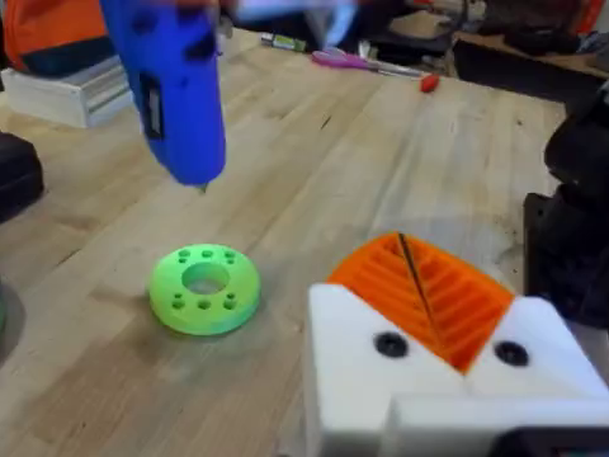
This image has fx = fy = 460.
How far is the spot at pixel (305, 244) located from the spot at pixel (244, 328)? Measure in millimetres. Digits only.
120
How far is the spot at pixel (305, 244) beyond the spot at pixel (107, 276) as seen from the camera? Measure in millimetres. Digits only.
68
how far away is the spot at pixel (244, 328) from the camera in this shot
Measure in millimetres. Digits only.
358
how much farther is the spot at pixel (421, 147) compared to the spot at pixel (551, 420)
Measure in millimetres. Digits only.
564
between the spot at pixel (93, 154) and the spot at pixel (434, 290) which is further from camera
spot at pixel (93, 154)
